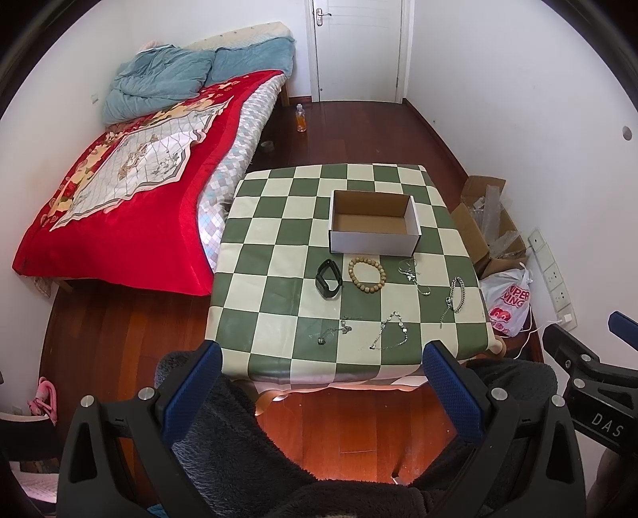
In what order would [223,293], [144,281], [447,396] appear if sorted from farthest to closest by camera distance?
[144,281]
[223,293]
[447,396]

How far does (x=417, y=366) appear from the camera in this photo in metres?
0.38

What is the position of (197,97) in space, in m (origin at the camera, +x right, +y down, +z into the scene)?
(-0.885, -1.240, 1.266)

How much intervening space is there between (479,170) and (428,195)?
855 mm

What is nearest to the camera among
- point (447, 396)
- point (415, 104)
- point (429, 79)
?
point (447, 396)

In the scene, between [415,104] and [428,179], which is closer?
[428,179]

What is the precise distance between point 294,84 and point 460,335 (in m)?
2.47

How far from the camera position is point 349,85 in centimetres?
188.0

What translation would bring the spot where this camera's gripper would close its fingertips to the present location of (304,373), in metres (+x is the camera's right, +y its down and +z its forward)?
(-0.028, 0.139, 0.252)

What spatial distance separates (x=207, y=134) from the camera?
78.1 cm

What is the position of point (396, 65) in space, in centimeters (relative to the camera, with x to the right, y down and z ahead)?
(73.1, -195.4, 164.6)

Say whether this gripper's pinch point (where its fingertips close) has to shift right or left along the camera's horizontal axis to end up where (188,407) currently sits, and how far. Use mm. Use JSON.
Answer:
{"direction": "left", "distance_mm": 49}

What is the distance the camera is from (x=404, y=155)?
145.4 cm

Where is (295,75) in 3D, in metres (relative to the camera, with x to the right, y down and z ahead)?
(-0.238, -1.853, 1.773)

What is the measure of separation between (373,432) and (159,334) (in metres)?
0.92

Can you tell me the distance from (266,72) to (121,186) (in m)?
1.41

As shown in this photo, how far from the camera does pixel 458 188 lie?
50.12 inches

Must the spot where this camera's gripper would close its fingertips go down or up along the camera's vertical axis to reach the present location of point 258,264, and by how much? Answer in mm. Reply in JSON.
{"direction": "up", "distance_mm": 46}

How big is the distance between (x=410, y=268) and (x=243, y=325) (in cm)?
34.7

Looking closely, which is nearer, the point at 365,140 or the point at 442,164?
the point at 442,164

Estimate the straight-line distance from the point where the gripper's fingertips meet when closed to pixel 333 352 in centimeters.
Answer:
28.7

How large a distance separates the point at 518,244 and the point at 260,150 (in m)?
1.63

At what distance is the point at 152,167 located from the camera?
0.70 metres

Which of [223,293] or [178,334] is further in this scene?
[178,334]

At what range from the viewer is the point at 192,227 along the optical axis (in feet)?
1.83

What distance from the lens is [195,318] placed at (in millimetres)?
897

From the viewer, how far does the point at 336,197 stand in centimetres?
52.3
